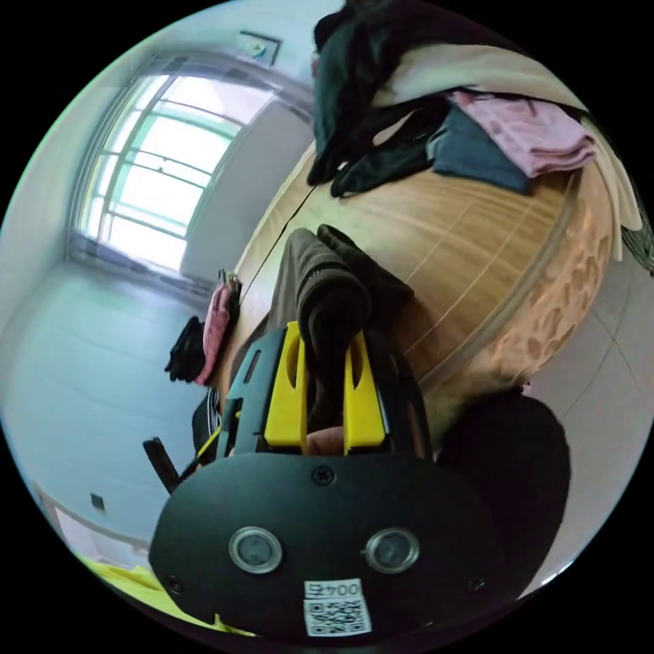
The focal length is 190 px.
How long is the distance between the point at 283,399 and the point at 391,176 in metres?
0.455

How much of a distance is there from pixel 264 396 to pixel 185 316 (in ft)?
9.426

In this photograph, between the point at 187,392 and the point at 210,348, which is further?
the point at 187,392

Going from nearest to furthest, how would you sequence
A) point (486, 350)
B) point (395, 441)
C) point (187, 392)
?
point (395, 441) < point (486, 350) < point (187, 392)

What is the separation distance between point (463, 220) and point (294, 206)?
80.1 cm

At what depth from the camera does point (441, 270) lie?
0.205 m

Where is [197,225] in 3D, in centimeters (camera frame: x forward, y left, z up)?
(192.4, 171.9, 140.6)

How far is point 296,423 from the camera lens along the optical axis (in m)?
0.065

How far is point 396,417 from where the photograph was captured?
0.218ft

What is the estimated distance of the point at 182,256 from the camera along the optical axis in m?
2.105

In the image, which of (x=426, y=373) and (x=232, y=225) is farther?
(x=232, y=225)

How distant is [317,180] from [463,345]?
2.502ft

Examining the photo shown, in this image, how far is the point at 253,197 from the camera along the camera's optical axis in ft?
6.280

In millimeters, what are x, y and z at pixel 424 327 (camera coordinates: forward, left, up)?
(206, -111, 7)

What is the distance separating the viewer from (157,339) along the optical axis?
5.559 feet

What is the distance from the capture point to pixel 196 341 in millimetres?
1043

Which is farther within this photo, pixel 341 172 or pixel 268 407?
pixel 341 172

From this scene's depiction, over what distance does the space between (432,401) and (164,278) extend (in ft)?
10.599

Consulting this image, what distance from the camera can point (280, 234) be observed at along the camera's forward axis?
776mm

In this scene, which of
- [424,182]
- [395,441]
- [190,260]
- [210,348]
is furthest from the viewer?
[190,260]

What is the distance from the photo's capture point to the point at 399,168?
0.289 meters

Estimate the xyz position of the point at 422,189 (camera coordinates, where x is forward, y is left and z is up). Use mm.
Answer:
(254, -164, 252)

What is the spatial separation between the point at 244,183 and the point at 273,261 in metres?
2.006
